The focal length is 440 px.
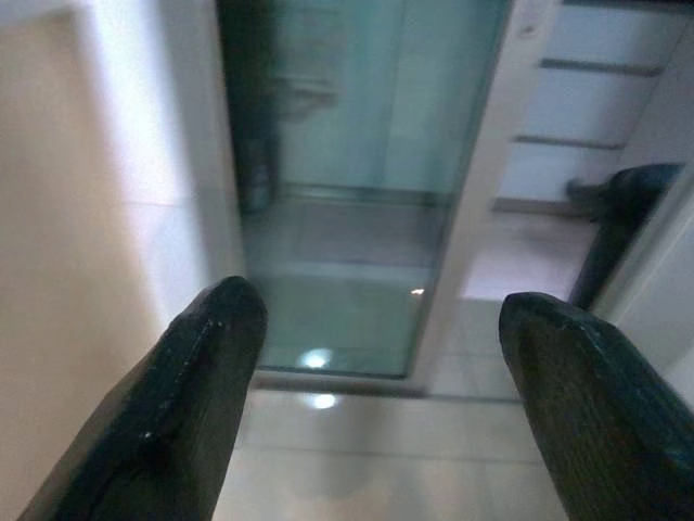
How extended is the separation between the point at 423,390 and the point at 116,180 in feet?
2.453

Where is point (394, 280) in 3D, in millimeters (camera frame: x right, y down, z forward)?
(83, 35, 841)

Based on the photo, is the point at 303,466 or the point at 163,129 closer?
the point at 163,129

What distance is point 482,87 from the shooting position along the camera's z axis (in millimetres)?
589

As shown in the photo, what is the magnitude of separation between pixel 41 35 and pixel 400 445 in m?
0.843

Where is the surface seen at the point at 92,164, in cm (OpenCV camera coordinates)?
(-24.9, -9.4, 42.5)

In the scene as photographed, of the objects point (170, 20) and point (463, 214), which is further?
point (463, 214)

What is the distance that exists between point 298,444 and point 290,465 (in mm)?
41

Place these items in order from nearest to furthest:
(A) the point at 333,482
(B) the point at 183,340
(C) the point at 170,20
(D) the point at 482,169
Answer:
1. (B) the point at 183,340
2. (C) the point at 170,20
3. (D) the point at 482,169
4. (A) the point at 333,482

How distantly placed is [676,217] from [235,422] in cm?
80.4

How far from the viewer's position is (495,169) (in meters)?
0.660

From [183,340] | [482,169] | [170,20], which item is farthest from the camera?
[482,169]

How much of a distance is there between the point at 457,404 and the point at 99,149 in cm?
82.9

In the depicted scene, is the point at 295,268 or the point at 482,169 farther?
the point at 295,268

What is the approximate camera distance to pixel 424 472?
2.806ft

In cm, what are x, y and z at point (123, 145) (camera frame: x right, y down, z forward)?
(-22.8, -11.7, 44.3)

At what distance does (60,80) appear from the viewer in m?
0.362

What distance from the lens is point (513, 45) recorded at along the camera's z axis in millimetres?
534

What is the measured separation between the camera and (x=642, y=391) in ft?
0.204

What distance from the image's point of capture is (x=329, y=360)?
956mm

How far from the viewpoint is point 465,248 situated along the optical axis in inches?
30.19

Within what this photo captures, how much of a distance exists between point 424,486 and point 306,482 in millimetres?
224

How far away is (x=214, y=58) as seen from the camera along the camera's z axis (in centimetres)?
51.2
